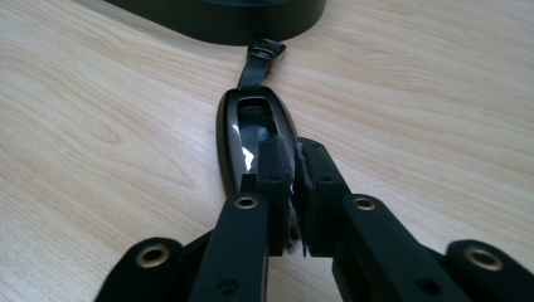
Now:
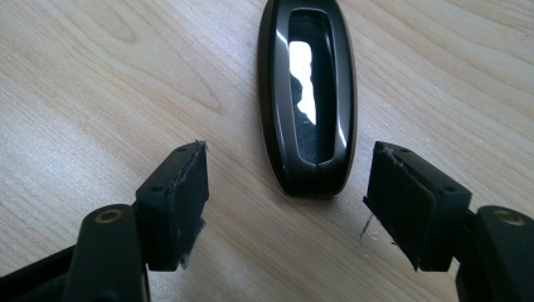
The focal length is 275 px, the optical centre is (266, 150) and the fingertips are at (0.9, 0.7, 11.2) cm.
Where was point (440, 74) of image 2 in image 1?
[373, 131]
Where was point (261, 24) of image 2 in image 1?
[218, 114]
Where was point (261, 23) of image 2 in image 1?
[218, 114]
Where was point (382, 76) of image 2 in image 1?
[325, 139]
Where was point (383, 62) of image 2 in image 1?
[324, 129]
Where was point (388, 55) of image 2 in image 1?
[327, 124]
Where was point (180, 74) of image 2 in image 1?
[156, 161]
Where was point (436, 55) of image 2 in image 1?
[366, 118]
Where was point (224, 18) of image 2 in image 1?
[190, 116]
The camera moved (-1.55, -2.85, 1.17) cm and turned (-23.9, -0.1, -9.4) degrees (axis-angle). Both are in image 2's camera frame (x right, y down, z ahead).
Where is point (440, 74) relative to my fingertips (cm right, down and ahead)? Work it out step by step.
In image 1: (373, 131)
Lens distortion: small
Without the rotation = (373, 131) rotated by (23.9, 0.1, 9.4) degrees = (398, 27)
Disparity in y = 27 − 74 = -47 px
Pixels from centre = 27 − 150 = -123 px
Depth = (focal length × move down − pixels from centre × move ahead) ÷ disparity = (275 × (-2.85) − (-123) × 1.17) ÷ (-47) = (-783.75 − (-143.91)) ÷ (-47) = -639.84 ÷ (-47) = 13.6 cm
Right of the camera = (x − centre x) × depth ÷ focal length = (440 − 266) × 13.6 ÷ 275 = 8.6 cm
Down from the camera = (y − centre y) × depth ÷ focal length = (74 − 150) × 13.6 ÷ 275 = -3.8 cm
Offset = (right, down, depth) − fingertips = (8.6, -3.8, 13.6) − (0.9, 0.7, 11.2) = (7.7, -4.5, 2.4) cm
Would closing now pinch that exact spot? no
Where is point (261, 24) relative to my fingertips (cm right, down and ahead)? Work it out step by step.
In image 1: (218, 114)
Lens distortion: small
Without the rotation = (218, 114) rotated by (23.9, 0.1, 9.4) degrees = (229, -26)
Disparity in y = -26 − 24 = -50 px
Pixels from centre = -26 − 150 = -176 px
Depth = (focal length × move down − pixels from centre × move ahead) ÷ disparity = (275 × (-2.85) − (-176) × 1.17) ÷ (-50) = (-783.75 − (-205.92)) ÷ (-50) = -577.83 ÷ (-50) = 11.6 cm
Right of the camera = (x − centre x) × depth ÷ focal length = (261 − 266) × 11.6 ÷ 275 = -0.2 cm
Down from the camera = (y − centre y) × depth ÷ focal length = (24 − 150) × 11.6 ÷ 275 = -5.3 cm
Offset = (right, down, depth) − fingertips = (-0.2, -5.3, 11.6) − (0.9, 0.7, 11.2) = (-1.1, -6.0, 0.4) cm
Would closing now pinch that exact spot? no
